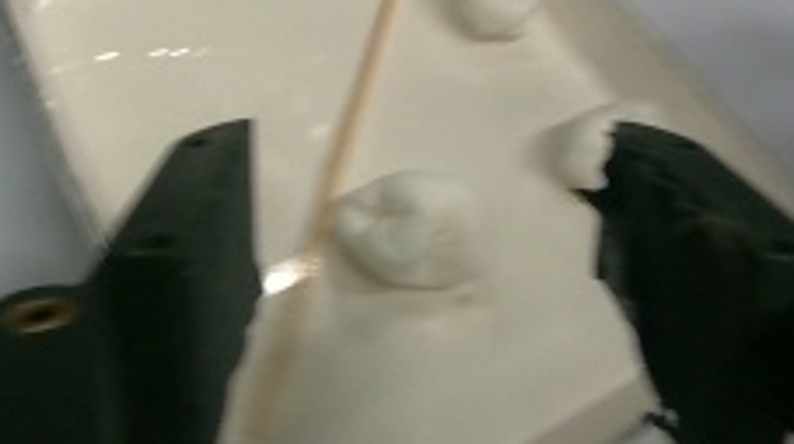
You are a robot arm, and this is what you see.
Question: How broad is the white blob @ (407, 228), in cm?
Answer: I'd say 2.9 centimetres.

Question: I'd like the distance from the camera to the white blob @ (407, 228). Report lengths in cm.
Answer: Roughly 14.4 centimetres from the viewpoint.

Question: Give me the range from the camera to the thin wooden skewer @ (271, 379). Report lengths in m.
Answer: About 0.129 metres from the camera.

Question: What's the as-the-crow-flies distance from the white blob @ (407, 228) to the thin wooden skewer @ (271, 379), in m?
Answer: Just about 0.037 metres.

